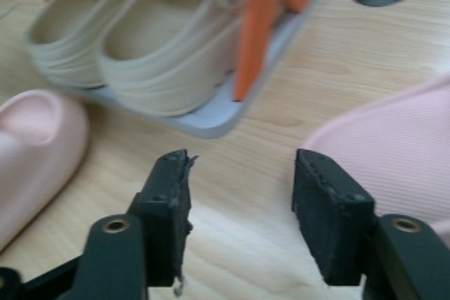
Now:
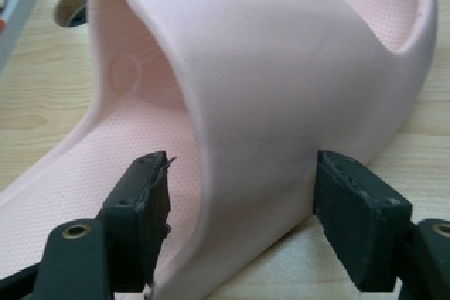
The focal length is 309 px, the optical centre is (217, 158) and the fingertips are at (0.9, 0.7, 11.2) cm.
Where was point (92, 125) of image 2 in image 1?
[432, 88]
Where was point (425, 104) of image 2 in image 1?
out of view
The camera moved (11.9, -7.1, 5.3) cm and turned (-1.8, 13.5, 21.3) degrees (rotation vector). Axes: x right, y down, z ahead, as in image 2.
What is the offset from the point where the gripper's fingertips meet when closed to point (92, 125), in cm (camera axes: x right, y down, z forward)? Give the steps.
Same point in image 1: (432, 88)
Lens distortion: small
With the camera's turn undone = (432, 88) rotated by (1.8, -13.5, -21.3) degrees = (305, 32)
Parallax in x = 305 - 92 = 213 px
Pixels from centre = 305 - 217 = 88 px
Depth = (focal length * move right - pixels from centre * move ahead) / parallax = (309 * 11.9 - 88 * 5.3) / 213 = (3677.1 - 466.4) / 213 = 3210.7 / 213 = 15.1 cm
Right of the camera = (x - centre x) * depth / focal length = (92 - 217) * 15.1 / 309 = -6.1 cm
Down from the camera = (y - centre y) * depth / focal length = (125 - 158) * 15.1 / 309 = -1.6 cm
Offset = (right, down, depth) - fingertips = (-6.1, -1.6, 15.1) - (0.9, 0.7, 11.2) = (-7.0, -2.3, 3.9) cm
Would the fingertips close on that exact spot? no
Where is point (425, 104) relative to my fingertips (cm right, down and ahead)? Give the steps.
Same point in image 1: out of view, so can't triangulate
Depth ~ 14.3 cm
Right of the camera = (x - centre x) * depth / focal length = (425 - 217) * 14.3 / 309 = 9.6 cm
Down from the camera = (y - centre y) * depth / focal length = (104 - 158) * 14.3 / 309 = -2.5 cm
Offset = (right, down, depth) - fingertips = (9.6, -2.5, 14.3) - (0.9, 0.7, 11.2) = (8.7, -3.2, 3.1) cm
Would the fingertips close on that exact spot? no
